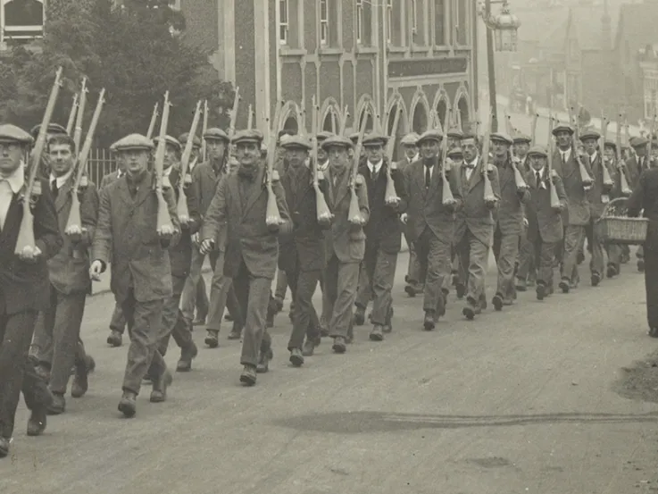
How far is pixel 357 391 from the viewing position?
13.1 meters

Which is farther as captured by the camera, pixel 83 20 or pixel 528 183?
pixel 83 20

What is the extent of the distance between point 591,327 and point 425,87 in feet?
98.5

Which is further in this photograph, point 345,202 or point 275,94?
point 275,94

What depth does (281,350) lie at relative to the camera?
1568cm

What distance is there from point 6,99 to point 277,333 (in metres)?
10.1

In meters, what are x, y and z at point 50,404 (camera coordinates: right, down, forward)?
(-1.81, 1.02, 11.48)

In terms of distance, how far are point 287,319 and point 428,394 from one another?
17.7 feet

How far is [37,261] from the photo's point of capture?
10766 mm

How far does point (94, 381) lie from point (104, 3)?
1330cm

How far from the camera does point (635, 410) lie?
12.5 m

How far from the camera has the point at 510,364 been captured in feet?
48.0

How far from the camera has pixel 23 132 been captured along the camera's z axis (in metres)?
11.0

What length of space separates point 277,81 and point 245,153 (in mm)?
20927

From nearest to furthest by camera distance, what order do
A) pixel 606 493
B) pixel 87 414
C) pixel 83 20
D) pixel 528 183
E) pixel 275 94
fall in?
pixel 606 493 → pixel 87 414 → pixel 528 183 → pixel 83 20 → pixel 275 94

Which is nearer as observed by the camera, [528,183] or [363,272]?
[363,272]

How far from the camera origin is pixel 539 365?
14.6 meters

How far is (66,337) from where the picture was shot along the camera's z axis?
12.5 metres

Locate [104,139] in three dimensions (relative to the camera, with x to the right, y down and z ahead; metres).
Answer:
(-3.39, -1.62, 26.80)

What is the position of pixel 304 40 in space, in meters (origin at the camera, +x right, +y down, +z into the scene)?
(-0.52, -4.27, 36.66)

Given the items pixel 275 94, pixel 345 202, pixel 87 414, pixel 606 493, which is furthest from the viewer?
pixel 275 94

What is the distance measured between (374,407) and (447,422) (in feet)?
2.30

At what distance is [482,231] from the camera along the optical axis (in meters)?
18.8
